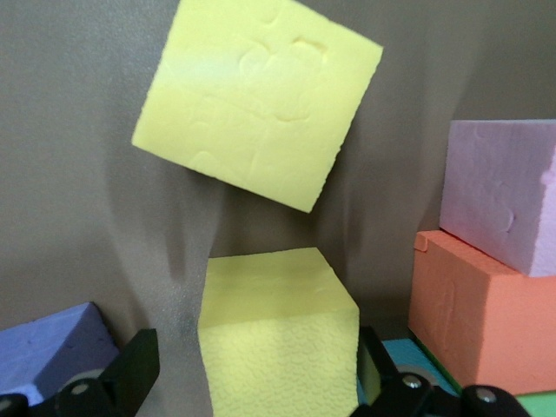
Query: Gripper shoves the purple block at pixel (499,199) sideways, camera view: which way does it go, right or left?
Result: right
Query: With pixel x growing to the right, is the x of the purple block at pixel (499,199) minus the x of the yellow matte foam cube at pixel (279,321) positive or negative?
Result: positive
